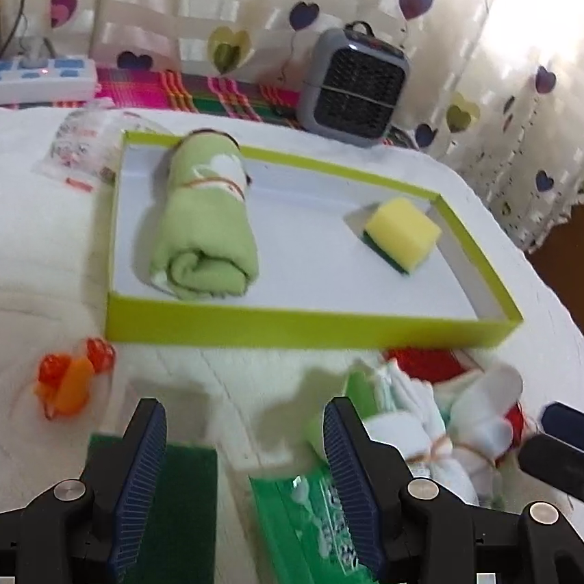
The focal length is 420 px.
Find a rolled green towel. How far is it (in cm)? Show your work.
Pixel: (202, 217)
Edges: (161, 213), (248, 213)
Size in the image = 248 - 161 = 87 px
Physical size ≈ 4.6 cm
Distance from the camera = focal length * physical size / size in the image = 420 * 4.6 / 87 = 22.2 cm
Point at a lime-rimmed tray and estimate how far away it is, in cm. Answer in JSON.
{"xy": [312, 328], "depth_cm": 20.8}
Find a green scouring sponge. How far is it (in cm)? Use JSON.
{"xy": [169, 526], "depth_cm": 12.1}
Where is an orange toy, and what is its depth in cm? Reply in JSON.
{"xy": [69, 374], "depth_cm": 16.2}
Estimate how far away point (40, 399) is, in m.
0.163
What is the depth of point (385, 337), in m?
0.230
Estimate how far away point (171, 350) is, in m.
0.202
